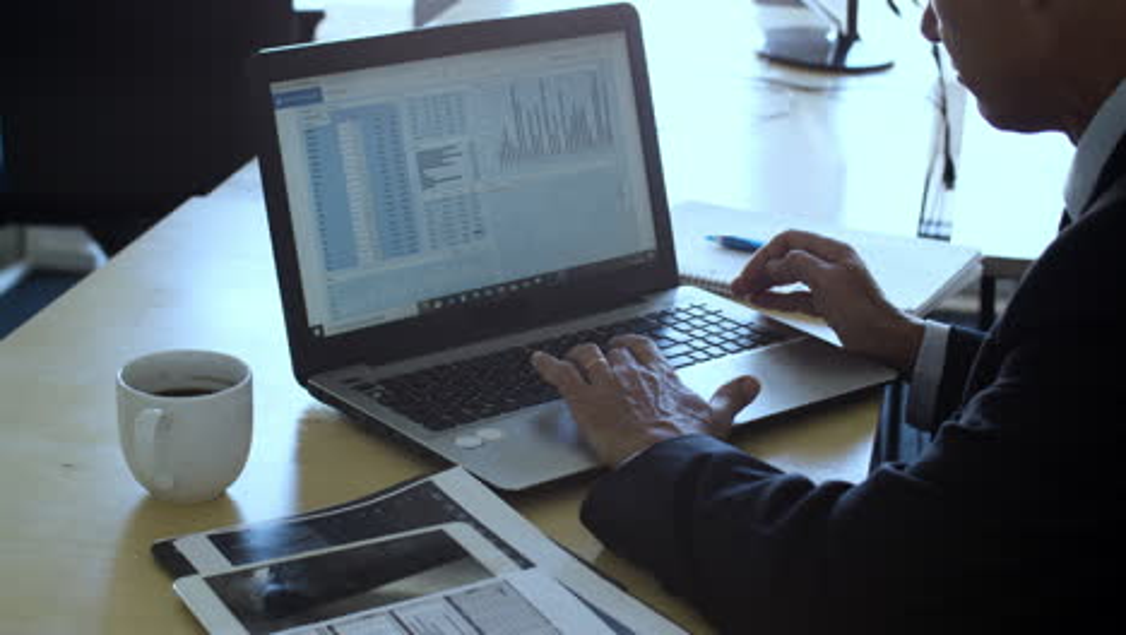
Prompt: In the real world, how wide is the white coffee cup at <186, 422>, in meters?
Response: 0.089 m

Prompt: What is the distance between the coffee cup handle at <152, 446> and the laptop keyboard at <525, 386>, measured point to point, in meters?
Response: 0.306 m

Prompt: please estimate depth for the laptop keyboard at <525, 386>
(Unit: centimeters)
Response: 170.7 cm

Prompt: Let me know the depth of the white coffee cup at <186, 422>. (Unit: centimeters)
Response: 153.5 cm

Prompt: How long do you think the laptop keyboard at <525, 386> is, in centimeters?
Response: 32.1 cm

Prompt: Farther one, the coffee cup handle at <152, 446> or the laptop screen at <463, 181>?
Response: The laptop screen

